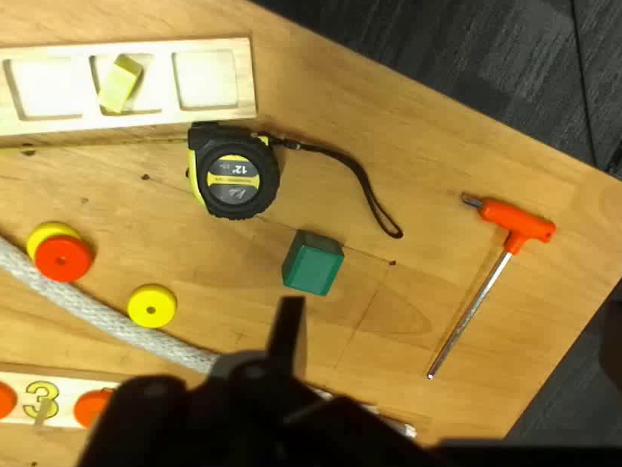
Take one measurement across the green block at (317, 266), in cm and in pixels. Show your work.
Physical size ≈ 4.3 cm
Endpoints: (287, 254), (337, 274)
Apparent size = √((337 - 287)² + (274 - 254)²) = 54 px
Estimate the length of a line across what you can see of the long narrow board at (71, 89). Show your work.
Physical size ≈ 5.4 cm
Endpoints: (69, 45), (74, 130)
Apparent size = √((74 - 69)² + (130 - 45)²) = 85 px
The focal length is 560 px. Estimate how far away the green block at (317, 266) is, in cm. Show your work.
Depth = focal length × physical size / apparent size = 560 × 4.3 / 54 = 44.6 cm
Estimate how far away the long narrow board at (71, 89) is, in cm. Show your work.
Depth = focal length × physical size / apparent size = 560 × 5.4 / 85 = 35.6 cm
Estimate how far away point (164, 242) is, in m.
0.434
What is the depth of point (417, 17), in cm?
118.9
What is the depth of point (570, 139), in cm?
139.2
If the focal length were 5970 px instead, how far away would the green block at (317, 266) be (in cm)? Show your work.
Depth = focal length × physical size / apparent size = 5970 × 4.3 / 54 = 475.4 cm
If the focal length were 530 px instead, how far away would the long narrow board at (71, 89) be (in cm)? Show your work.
Depth = focal length × physical size / apparent size = 530 × 5.4 / 85 = 33.7 cm
